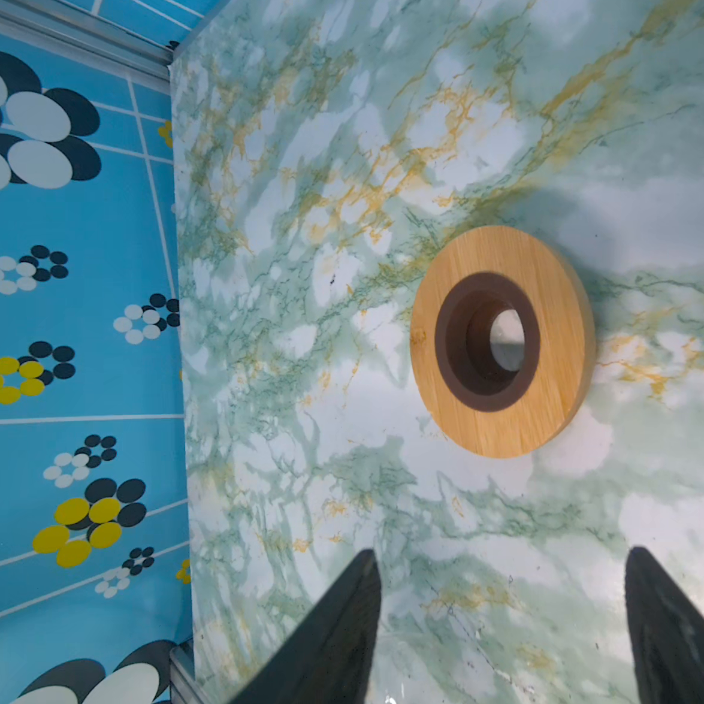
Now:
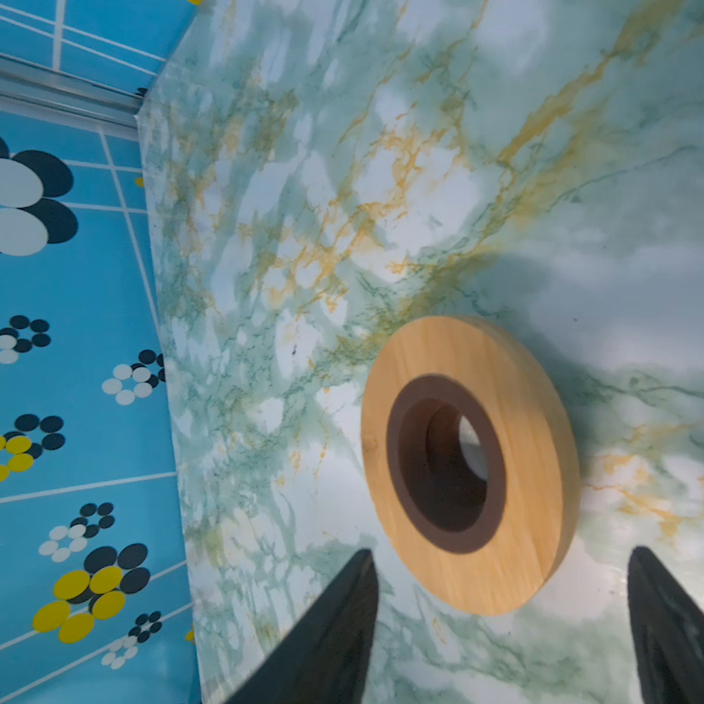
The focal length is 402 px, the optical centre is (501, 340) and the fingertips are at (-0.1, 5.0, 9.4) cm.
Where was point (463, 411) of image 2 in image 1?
[505, 300]
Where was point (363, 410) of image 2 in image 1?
[415, 309]
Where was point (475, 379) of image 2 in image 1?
[520, 272]
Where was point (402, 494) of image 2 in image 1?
[446, 371]
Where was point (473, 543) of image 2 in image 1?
[507, 400]
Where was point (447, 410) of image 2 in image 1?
[487, 308]
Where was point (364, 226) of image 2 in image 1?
[415, 167]
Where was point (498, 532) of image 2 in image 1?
[530, 387]
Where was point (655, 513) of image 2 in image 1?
[648, 377]
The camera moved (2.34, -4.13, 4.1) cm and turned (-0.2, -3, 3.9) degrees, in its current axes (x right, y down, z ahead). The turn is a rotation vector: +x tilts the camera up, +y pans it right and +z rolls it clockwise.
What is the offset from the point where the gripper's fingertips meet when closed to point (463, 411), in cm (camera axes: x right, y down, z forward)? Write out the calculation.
Same point in image 1: (505, 300)
Lens distortion: small
With the camera's turn undone = (505, 300) rotated by (0.2, 3, -3.9) degrees = (523, 298)
Shift in y = 298 - 411 = -113 px
Pixels from centre = 298 - 340 = -42 px
Depth = (focal length * move down - pixels from centre * move ahead) / shift = (402 * (-4.13) - (-42) * 4.1) / (-113) = (-1660.26 - (-172.2)) / (-113) = -1488.06 / (-113) = 13.2 cm
Right of the camera = (x - centre x) * depth / focal length = (463 - 501) * 13.2 / 402 = -1.2 cm
Down from the camera = (y - centre y) * depth / focal length = (411 - 340) * 13.2 / 402 = 2.3 cm
From the fingertips = (right, down, depth) - fingertips = (-1.2, 2.3, 13.2) - (-0.1, 5.0, 9.4) = (-1.1, -2.7, 3.8) cm
Would the fingertips close on that exact spot? no
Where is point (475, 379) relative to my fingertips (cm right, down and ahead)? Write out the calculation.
Same point in image 1: (520, 272)
Lens distortion: small
With the camera's turn undone = (520, 272) rotated by (0.2, 3, -3.9) degrees = (536, 268)
Shift in y = 268 - 379 = -111 px
Pixels from centre = 268 - 340 = -72 px
Depth = (focal length * move down - pixels from centre * move ahead) / shift = (402 * (-4.13) - (-72) * 4.1) / (-111) = (-1660.26 - (-295.2)) / (-111) = -1365.06 / (-111) = 12.3 cm
Right of the camera = (x - centre x) * depth / focal length = (475 - 501) * 12.3 / 402 = -0.8 cm
Down from the camera = (y - centre y) * depth / focal length = (379 - 340) * 12.3 / 402 = 1.2 cm
From the fingertips = (right, down, depth) - fingertips = (-0.8, 1.2, 12.3) - (-0.1, 5.0, 9.4) = (-0.7, -3.8, 2.9) cm
Would the fingertips close on that exact spot? no
